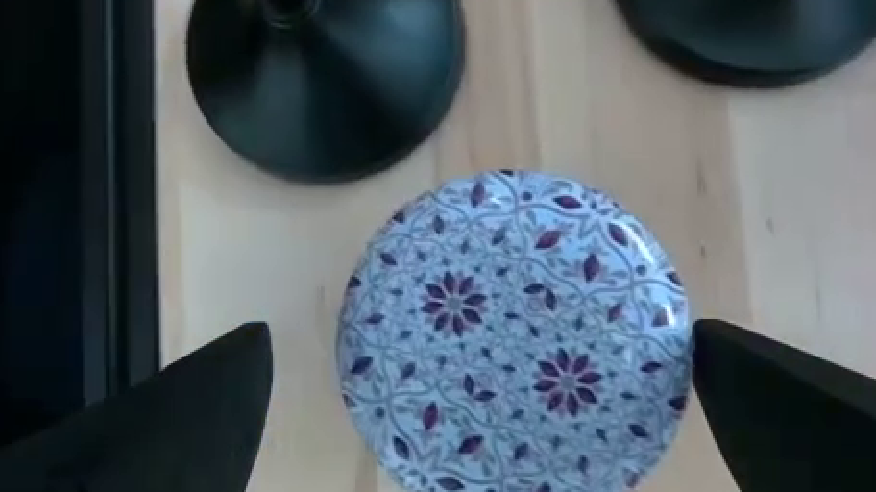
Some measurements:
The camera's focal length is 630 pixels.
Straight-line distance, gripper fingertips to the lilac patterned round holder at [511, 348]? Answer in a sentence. Right now, the lilac patterned round holder at [511, 348] is 6 mm from the gripper tips.
